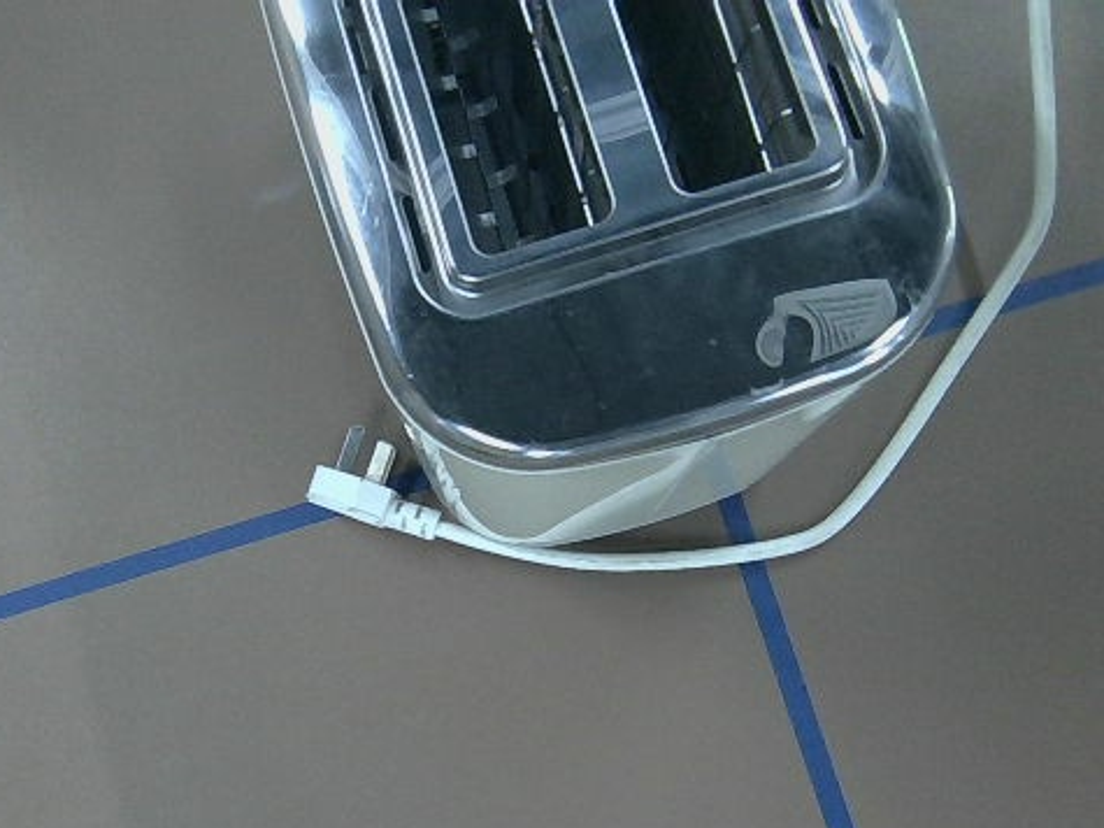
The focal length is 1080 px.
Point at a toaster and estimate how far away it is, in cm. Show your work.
Position in the image: (640, 231)
Opposite edges: (350, 292), (933, 125)
Size in pixels = sqrt((933 - 350)^2 + (292 - 125)^2) = 606 px
Real size ≈ 15.0 cm
Distance from the camera = focal length * real size / size in pixels = 1080 * 15.0 / 606 = 26.7 cm
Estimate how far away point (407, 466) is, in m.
0.450
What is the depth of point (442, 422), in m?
0.270
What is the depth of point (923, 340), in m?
0.437
